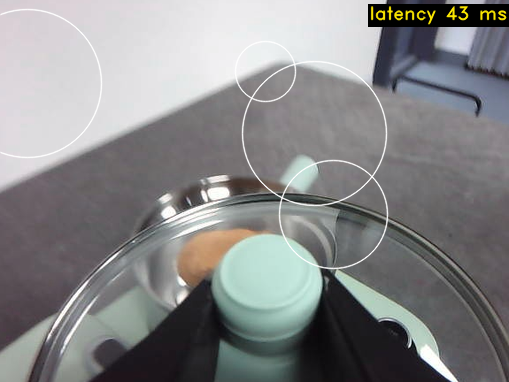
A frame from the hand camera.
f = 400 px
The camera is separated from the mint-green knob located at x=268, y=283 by 105 millimetres.
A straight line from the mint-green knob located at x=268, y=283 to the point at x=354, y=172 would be 542 millimetres long.
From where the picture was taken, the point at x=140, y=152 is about 653 millimetres away.
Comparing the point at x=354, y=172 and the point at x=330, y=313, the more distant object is the point at x=354, y=172.
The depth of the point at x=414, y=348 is 328 millimetres.
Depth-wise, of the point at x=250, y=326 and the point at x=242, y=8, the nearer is the point at x=250, y=326.
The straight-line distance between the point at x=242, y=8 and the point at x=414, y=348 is 713 millimetres.
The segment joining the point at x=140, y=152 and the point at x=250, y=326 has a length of 590 millimetres.
